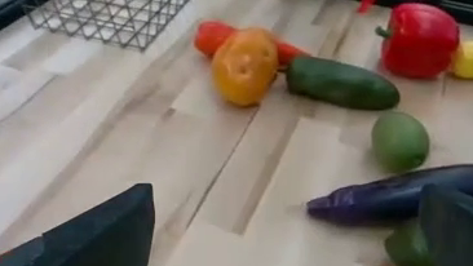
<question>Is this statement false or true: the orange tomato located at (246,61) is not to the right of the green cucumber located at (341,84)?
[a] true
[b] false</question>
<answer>[a] true</answer>
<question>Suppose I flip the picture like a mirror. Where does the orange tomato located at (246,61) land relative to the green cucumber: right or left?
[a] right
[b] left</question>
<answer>[a] right</answer>
